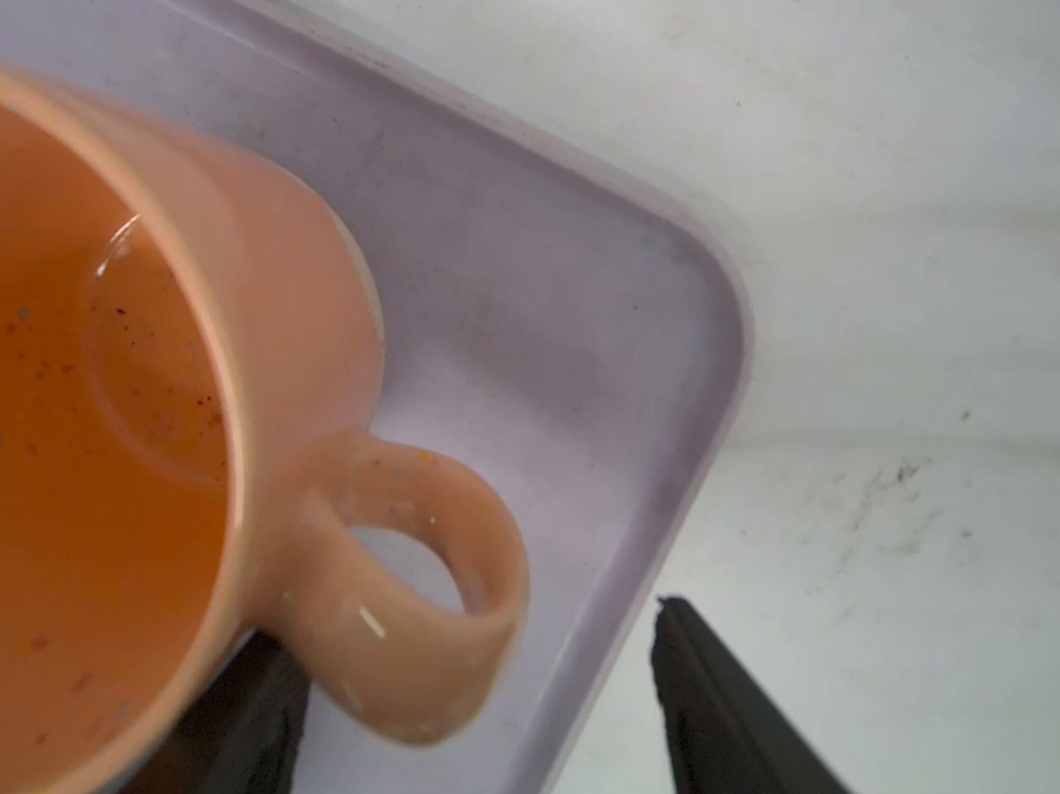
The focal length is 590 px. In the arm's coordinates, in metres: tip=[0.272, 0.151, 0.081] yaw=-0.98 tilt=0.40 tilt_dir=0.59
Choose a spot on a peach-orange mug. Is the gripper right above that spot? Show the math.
Peach-orange mug: at (88, 413)
Going straight down, the gripper lands at: (483, 644)
Offset right in the picture ≈ -0.099 m
Offset up in the picture ≈ 0.023 m
Picture right, in the arm's axes = (cos(yaw), sin(yaw)) = (cos(-0.98), sin(-0.98)) = (0.557, -0.830)
Picture up, in the arm's axes = (-sin(yaw), cos(yaw)) = (0.830, 0.557)
Move = offset right × picture right + offset up × picture up = -0.099 × (0.557, -0.830) + 0.023 × (0.830, 0.557) = (-0.036, 0.095) m
Goal = tip + move = (0.272, 0.151) + (-0.036, 0.095) = (0.236, 0.246) m
Distance to move = √((-0.036)² + 0.095²) = 0.102 m
Lined up (within 0.02 m)? 0.102 ≥ 0.02, so no
